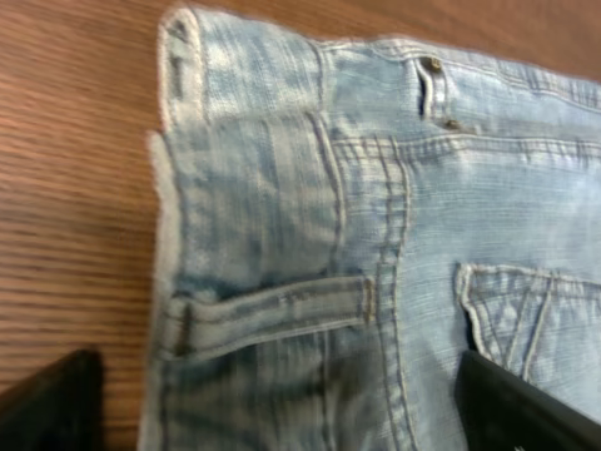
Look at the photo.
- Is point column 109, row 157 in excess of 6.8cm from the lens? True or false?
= True
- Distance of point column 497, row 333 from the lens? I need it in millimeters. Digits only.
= 138
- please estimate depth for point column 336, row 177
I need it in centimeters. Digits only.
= 9.3
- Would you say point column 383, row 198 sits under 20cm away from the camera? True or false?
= True
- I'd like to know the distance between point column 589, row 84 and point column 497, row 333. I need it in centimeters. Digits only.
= 16.7
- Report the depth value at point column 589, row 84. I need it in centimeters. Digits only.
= 22.5
